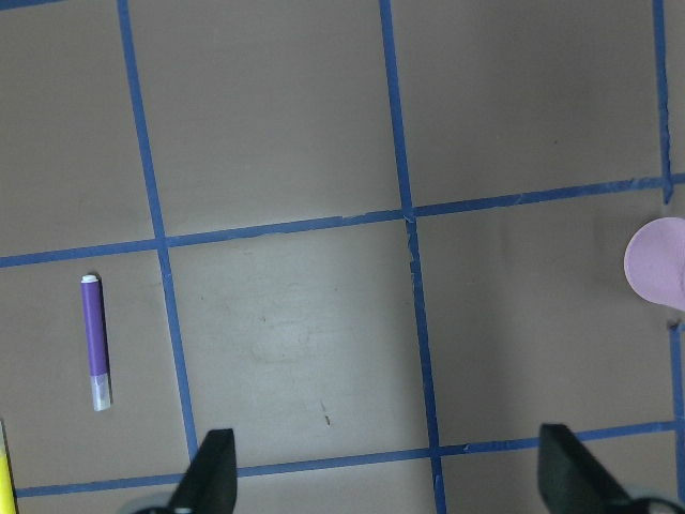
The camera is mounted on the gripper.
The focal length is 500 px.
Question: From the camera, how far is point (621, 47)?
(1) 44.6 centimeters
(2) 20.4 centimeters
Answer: (1)

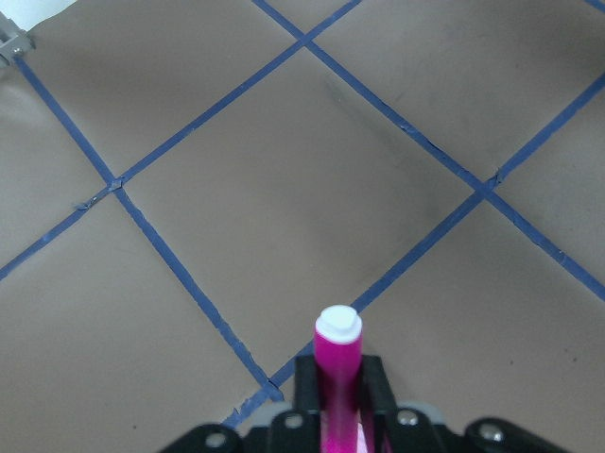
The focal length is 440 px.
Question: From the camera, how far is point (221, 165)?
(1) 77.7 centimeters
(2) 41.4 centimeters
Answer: (2)

